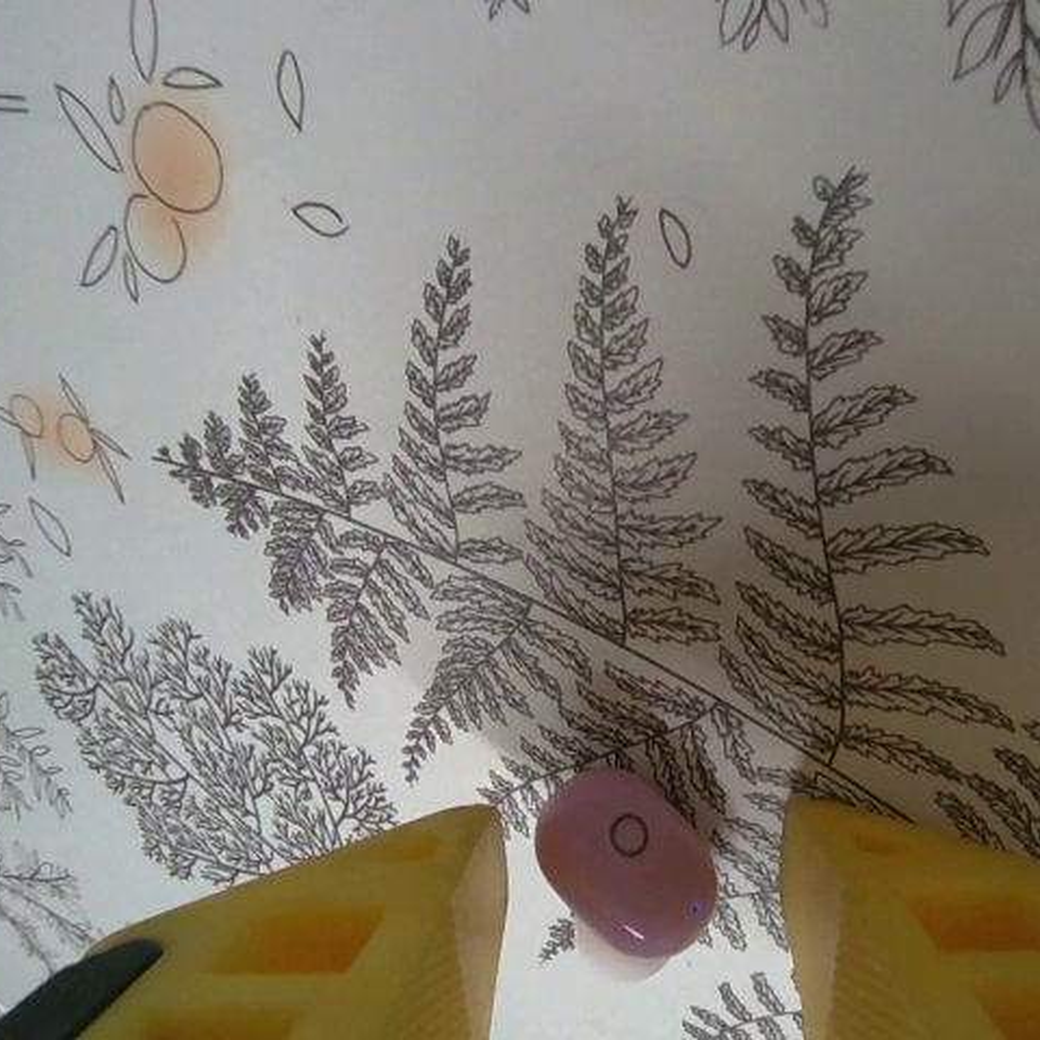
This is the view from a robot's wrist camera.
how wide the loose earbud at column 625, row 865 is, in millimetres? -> Something like 22 mm.
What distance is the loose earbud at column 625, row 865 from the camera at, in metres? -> About 0.087 m from the camera.
